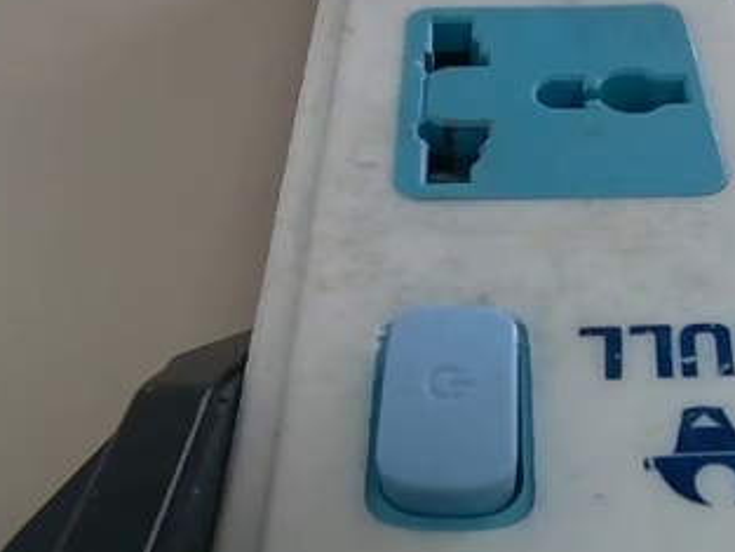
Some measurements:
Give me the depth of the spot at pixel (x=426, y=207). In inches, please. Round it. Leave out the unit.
3
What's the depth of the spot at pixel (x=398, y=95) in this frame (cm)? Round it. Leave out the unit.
10
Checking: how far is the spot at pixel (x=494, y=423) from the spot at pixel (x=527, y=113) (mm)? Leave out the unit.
40
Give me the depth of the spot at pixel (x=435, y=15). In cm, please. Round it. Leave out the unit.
11
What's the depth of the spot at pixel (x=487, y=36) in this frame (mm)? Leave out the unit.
105
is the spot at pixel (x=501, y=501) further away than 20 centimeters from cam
Nope
